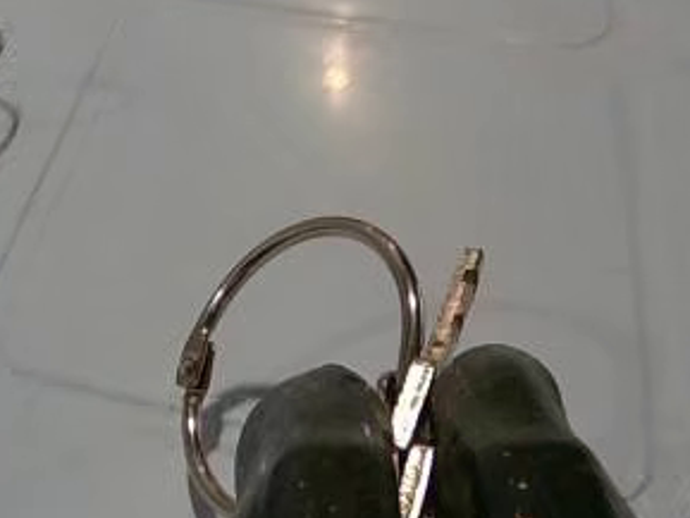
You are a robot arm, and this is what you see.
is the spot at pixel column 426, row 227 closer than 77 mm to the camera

no

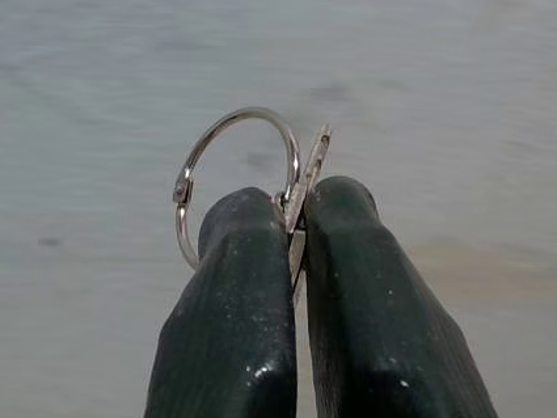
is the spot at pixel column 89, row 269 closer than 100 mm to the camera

no

